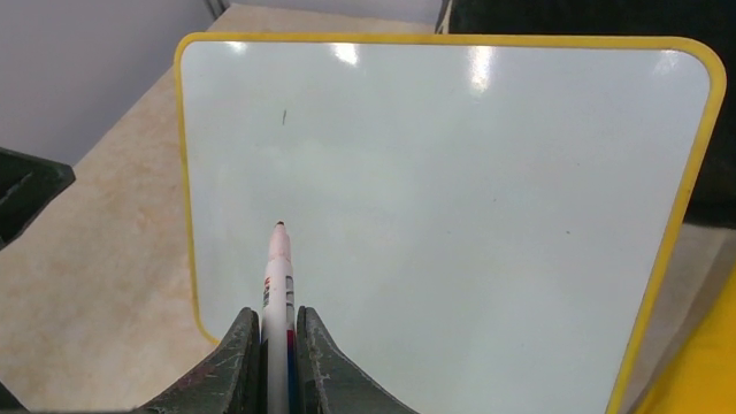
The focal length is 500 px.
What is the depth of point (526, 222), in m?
0.300
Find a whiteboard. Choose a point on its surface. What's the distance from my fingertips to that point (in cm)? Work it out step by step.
Where the fingertips would meet: pixel (282, 318), depth ≈ 14.9 cm
Whiteboard: pixel (469, 165), depth ≈ 30.7 cm
Forward = object depth − fingertip depth = 30.7 − 14.9 = 15.8 cm
Right of the fingertips ≈ 11.1 cm
Down from the fingertips ≈ -7.3 cm
Total distance = √(forward² + right² + down²) = √(15.8² + 11.1² + (-7.3)²) = 20.6 cm
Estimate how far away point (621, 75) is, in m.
0.251
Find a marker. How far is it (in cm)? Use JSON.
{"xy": [276, 297], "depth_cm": 14.9}
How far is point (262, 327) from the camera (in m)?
0.137
